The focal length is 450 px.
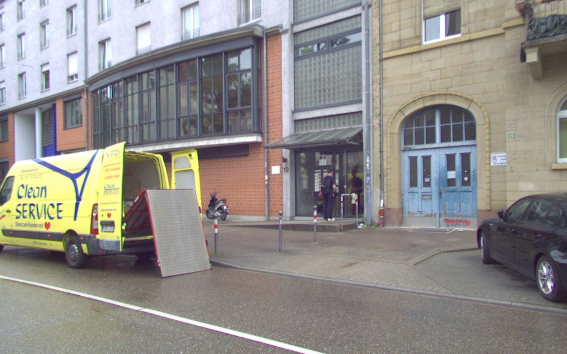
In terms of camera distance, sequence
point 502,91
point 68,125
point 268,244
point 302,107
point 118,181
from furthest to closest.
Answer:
point 68,125 → point 302,107 → point 502,91 → point 268,244 → point 118,181

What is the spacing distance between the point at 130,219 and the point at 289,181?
876cm

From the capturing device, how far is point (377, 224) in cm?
1480

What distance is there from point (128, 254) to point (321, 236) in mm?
5690

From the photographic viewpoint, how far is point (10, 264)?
384 inches

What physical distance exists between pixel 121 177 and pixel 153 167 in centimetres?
225

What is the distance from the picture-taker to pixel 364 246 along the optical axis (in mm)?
11155

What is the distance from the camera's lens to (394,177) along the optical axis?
14.5 metres

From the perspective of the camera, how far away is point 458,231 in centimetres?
1307

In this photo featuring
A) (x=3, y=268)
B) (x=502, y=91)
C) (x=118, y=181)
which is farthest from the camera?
(x=502, y=91)

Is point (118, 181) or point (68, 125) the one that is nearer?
point (118, 181)

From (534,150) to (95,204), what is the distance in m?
10.6

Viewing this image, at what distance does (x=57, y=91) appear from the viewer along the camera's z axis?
28272 millimetres

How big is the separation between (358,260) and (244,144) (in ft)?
32.9

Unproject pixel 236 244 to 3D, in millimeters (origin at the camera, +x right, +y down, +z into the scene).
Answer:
(-1264, 1767, 11992)

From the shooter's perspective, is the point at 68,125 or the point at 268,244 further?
the point at 68,125

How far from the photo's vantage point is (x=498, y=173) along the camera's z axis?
41.7 ft

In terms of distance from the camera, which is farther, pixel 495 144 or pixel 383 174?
pixel 383 174

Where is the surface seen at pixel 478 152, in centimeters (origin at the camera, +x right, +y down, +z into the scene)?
(550, -68, 1304)

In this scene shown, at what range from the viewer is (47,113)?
31.4m

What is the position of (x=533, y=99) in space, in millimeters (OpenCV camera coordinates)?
(6360, -1915, 11860)

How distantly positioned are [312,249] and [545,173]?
6.21 metres

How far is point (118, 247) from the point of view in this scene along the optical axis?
26.5 feet
